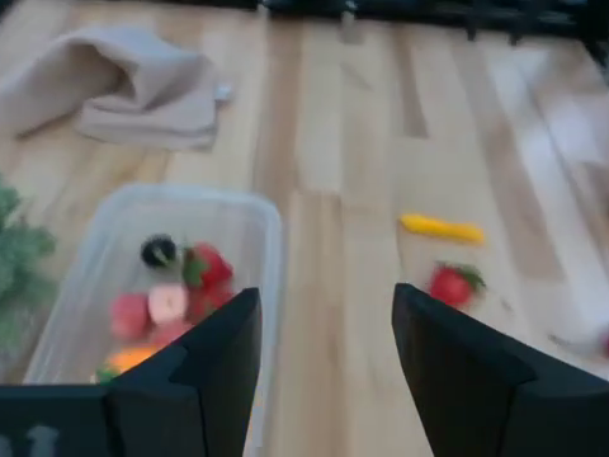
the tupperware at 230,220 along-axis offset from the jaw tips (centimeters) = 22
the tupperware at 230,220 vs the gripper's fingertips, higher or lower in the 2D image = higher
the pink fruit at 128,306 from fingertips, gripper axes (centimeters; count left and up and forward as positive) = 11, -8, 13
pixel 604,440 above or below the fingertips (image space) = below
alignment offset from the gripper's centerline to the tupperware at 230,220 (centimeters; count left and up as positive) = 6, -5
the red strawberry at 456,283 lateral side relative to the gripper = right
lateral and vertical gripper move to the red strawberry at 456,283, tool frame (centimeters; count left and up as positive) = -11, -7
